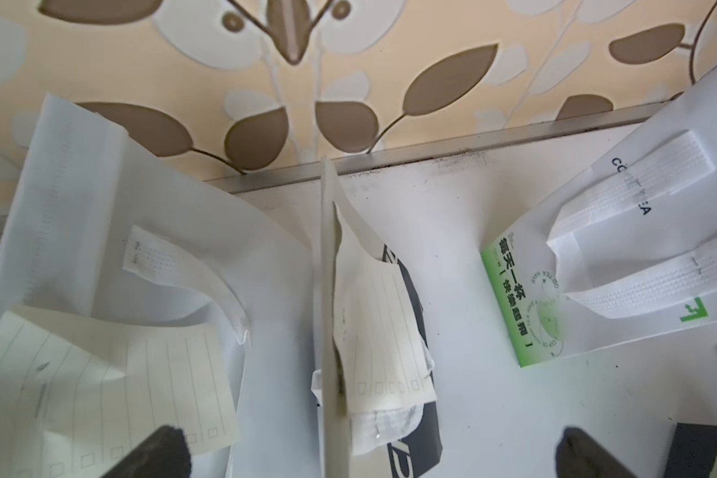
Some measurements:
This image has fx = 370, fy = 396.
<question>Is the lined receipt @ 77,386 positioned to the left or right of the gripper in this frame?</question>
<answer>Left.</answer>
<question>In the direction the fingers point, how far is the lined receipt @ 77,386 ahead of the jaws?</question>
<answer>5.8 centimetres.</answer>
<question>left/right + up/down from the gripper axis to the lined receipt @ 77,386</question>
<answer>Left 13.1 centimetres / down 4.3 centimetres.</answer>
